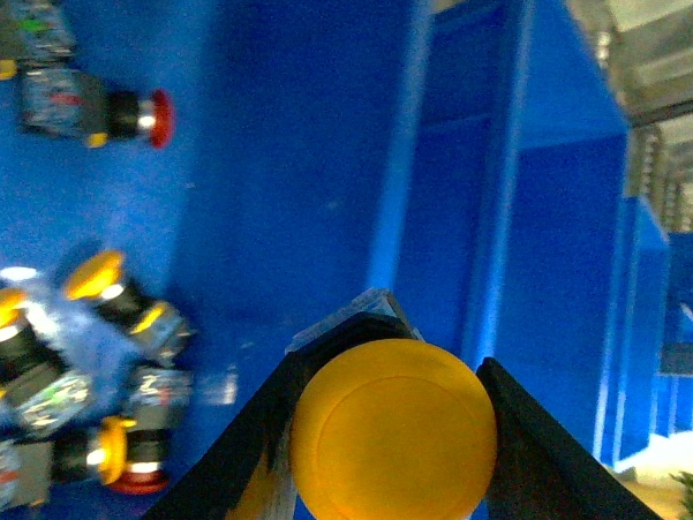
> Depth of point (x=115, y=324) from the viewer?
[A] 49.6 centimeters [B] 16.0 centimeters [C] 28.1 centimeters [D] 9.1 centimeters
C
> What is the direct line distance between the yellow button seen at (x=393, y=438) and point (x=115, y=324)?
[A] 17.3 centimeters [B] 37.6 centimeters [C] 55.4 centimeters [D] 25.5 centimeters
D
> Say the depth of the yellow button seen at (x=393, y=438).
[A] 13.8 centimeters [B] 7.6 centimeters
B
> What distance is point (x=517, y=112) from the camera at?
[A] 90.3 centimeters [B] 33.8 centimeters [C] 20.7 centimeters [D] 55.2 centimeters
B
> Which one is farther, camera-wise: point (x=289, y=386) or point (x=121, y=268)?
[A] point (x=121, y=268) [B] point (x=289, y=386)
A
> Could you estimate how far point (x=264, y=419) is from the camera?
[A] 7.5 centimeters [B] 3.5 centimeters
A
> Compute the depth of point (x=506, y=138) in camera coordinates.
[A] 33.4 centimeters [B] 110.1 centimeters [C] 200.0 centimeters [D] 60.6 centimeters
A
